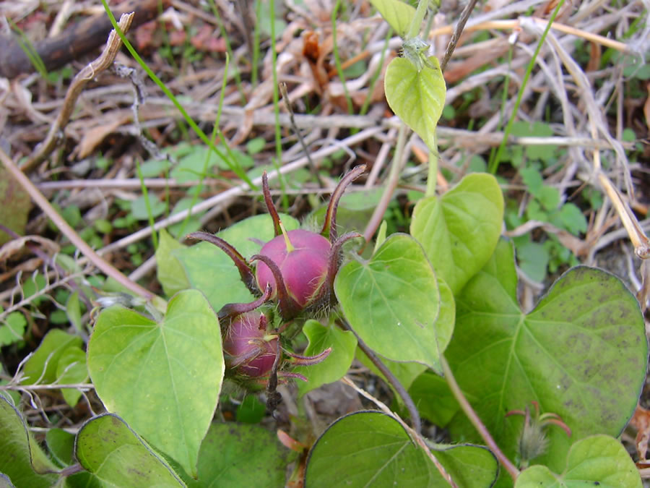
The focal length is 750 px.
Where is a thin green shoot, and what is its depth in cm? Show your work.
Pixel: (213, 139)
Edges: (183, 235), (229, 56)
Size in the image = sqrt((229 - 183)^2 + (235 - 56)^2) = 185 px
Actual size ≈ 3.8 cm
Distance from the camera = focal length * actual size / size in the image = 750 * 3.8 / 185 = 15.4 cm
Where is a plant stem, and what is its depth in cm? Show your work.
Pixel: (477, 420)
Edges: (440, 356), (516, 479)
Size in the image = sqrt((516 - 440)^2 + (479 - 356)^2) = 145 px
Actual size ≈ 2.6 cm
Distance from the camera = focal length * actual size / size in the image = 750 * 2.6 / 145 = 13.4 cm
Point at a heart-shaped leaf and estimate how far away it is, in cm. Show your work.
Pixel: (160, 372)
Edges: (143, 316), (192, 475)
Size in the image = sqrt((192 - 143)^2 + (475 - 316)^2) = 166 px
Actual size ≈ 2.6 cm
Distance from the camera = focal length * actual size / size in the image = 750 * 2.6 / 166 = 11.7 cm
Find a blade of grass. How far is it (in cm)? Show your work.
Pixel: (147, 204)
Edges: (137, 157), (157, 248)
Size in the image = sqrt((157 - 137)^2 + (248 - 157)^2) = 93 px
Actual size ≈ 2.0 cm
Distance from the camera = focal length * actual size / size in the image = 750 * 2.0 / 93 = 16.1 cm
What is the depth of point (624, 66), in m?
0.174
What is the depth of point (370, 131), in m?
0.183
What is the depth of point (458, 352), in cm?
14.1
